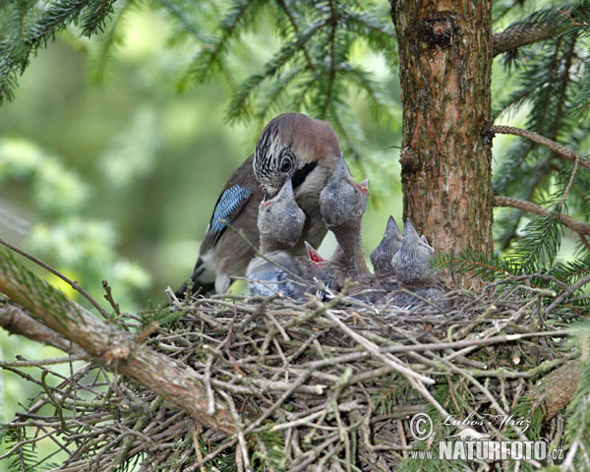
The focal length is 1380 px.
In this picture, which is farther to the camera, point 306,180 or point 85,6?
point 306,180

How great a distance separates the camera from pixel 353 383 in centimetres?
385

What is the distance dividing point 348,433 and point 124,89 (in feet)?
33.7

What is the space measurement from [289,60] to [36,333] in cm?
382

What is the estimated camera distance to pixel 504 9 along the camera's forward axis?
6652 mm

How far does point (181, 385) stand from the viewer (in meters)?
3.52

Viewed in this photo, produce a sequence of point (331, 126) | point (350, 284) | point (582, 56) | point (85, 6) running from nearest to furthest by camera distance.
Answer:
point (350, 284), point (85, 6), point (582, 56), point (331, 126)

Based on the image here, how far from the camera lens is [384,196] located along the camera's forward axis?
26.6ft

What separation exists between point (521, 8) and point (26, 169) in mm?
3095

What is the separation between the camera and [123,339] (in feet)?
10.5

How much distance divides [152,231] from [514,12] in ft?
25.3

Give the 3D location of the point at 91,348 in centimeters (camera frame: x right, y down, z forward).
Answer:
(-46, 26, 314)

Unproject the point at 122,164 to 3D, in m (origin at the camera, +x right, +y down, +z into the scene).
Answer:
(-1.45, -0.60, 11.58)

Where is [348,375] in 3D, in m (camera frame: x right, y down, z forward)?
(0.14, 0.37, 3.68)

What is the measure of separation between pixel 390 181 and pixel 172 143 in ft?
15.7

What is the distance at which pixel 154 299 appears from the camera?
42.3 feet

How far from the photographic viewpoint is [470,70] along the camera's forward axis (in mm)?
5074

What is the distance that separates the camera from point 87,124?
13.4 meters

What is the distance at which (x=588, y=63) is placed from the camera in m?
4.76

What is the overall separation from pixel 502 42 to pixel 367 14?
1183 millimetres

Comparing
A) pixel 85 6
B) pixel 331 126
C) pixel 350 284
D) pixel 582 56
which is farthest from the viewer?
pixel 331 126

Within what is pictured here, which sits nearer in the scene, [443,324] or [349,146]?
[443,324]

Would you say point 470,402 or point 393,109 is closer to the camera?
point 470,402
